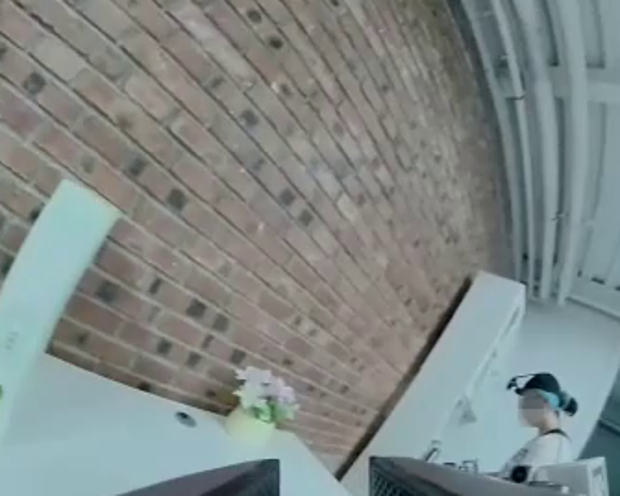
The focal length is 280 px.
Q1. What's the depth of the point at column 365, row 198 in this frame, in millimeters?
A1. ~890 mm.

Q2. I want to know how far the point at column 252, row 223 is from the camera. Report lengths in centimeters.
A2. ~68.7 cm.

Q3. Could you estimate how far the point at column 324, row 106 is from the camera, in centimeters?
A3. ~74.1 cm.

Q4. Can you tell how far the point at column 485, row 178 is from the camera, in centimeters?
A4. ~137.8 cm.

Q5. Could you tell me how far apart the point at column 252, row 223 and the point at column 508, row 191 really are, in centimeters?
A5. ~172.7 cm.

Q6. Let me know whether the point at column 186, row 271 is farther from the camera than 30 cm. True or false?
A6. True.

